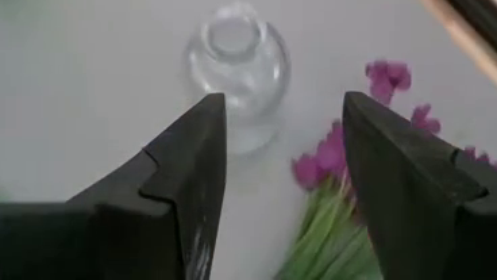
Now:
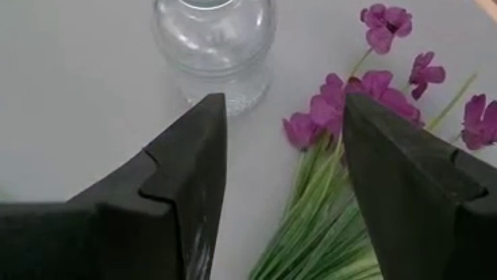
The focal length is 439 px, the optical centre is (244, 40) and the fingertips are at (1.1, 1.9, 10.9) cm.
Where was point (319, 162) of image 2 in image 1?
[324, 201]
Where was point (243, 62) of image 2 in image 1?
[259, 111]
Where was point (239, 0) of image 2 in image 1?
[259, 58]
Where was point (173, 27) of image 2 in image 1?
[200, 76]
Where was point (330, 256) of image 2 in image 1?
out of view
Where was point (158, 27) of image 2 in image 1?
[186, 76]
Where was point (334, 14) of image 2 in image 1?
[342, 64]
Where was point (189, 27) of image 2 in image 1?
[214, 78]
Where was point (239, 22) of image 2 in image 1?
[258, 76]
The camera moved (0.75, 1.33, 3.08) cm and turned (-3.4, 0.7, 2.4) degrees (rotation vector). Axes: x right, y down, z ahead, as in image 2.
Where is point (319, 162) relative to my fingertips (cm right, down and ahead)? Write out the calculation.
In image 1: (324, 201)
Lens distortion: small
Corrected for the turn = (324, 201) rotated by (3.4, -0.7, -2.4) degrees = (323, 168)
Shift in y = 168 - 162 = 6 px, too small to triangulate
Depth ≈ 26.9 cm
Right of the camera = (x - centre x) · depth / focal length = (319 - 244) · 26.9 / 439 = 4.6 cm
Down from the camera = (y - centre y) · depth / focal length = (162 - 40) · 26.9 / 439 = 7.5 cm
Offset = (right, down, depth) - fingertips = (4.6, 7.5, 26.9) - (1.1, 1.9, 10.9) = (3.5, 5.6, 16.0) cm
Between the fingers? no
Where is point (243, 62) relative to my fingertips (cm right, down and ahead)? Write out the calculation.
In image 1: (259, 111)
Lens distortion: small
Corrected for the turn = (259, 111) rotated by (3.4, -0.7, -2.4) degrees = (256, 84)
Shift in y = 84 - 62 = 22 px
Pixels from centre = 84 - 40 = 44 px
Depth = (focal length · move down - pixels from centre · move ahead) / shift = (439 · 1.33 - 44 · 3.08) / 22 = (583.87 - 135.52) / 22 = 448.35 / 22 = 20.4 cm
Right of the camera = (x - centre x) · depth / focal length = (243 - 244) · 20.4 / 439 = 0.0 cm
Down from the camera = (y - centre y) · depth / focal length = (62 - 40) · 20.4 / 439 = 1.0 cm
Offset = (right, down, depth) - fingertips = (0.0, 1.0, 20.4) - (1.1, 1.9, 10.9) = (-1.1, -0.9, 9.5) cm
Between the fingers? no
